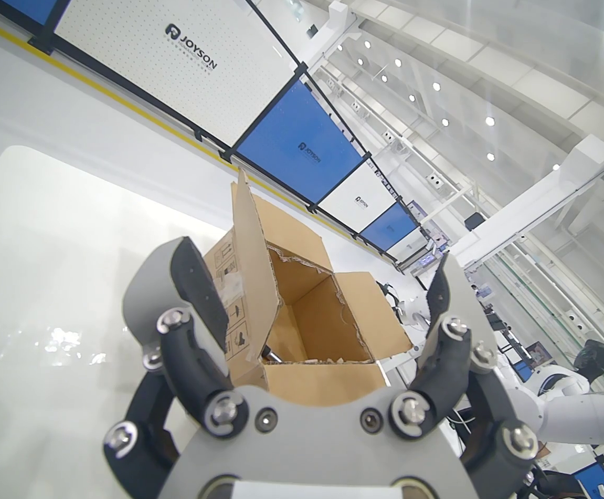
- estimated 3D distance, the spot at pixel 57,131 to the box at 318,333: 5.4 feet.
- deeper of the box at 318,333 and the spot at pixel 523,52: The spot at pixel 523,52.
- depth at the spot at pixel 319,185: 10.9 feet.
